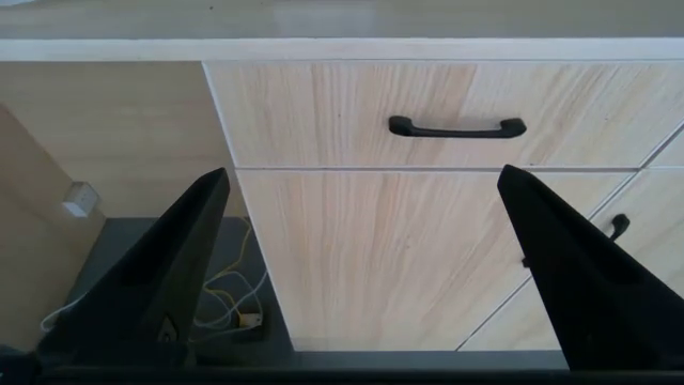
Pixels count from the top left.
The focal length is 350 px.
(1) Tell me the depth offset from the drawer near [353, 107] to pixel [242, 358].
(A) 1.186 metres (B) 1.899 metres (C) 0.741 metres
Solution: (C)
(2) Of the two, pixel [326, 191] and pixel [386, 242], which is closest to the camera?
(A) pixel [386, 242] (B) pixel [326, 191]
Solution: (B)
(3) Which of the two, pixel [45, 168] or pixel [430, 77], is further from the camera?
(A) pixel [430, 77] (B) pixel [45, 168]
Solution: (B)
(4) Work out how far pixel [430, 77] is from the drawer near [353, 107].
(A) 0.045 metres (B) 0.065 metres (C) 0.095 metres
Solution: (B)
